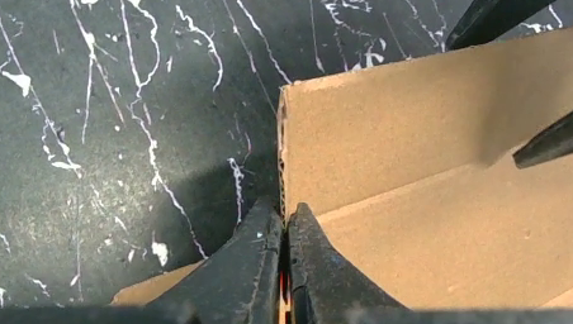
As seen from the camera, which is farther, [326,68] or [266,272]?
[326,68]

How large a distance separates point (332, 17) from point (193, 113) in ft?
0.288

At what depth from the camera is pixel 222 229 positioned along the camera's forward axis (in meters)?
0.223

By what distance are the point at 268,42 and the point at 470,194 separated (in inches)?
4.36

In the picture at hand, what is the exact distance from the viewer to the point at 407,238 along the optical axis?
0.205m

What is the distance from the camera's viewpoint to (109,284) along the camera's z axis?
0.203 m

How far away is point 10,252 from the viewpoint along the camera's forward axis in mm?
193

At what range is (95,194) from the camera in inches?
8.17

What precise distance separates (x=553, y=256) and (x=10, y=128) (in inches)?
9.55

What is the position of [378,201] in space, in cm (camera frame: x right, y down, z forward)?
(3.2, 1.4, 19.0)

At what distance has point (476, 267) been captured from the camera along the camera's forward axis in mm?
232

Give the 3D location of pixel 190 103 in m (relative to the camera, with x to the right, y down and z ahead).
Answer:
(-0.040, -0.025, 0.229)

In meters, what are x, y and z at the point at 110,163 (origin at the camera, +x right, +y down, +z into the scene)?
(-0.067, 0.001, 0.212)

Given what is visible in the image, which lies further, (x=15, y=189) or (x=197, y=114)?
(x=197, y=114)

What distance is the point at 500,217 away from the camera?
22.9 centimetres

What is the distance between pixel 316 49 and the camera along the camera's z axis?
0.258 metres

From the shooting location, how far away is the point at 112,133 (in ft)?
0.703

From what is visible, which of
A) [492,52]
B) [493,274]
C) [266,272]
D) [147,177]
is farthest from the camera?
[493,274]

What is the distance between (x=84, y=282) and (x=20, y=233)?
0.028 m

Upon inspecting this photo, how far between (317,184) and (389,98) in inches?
1.42

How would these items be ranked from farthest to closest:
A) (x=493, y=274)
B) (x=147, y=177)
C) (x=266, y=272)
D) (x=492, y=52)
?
1. (x=493, y=274)
2. (x=147, y=177)
3. (x=492, y=52)
4. (x=266, y=272)

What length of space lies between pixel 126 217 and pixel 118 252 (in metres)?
0.013

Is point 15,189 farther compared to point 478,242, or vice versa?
point 478,242
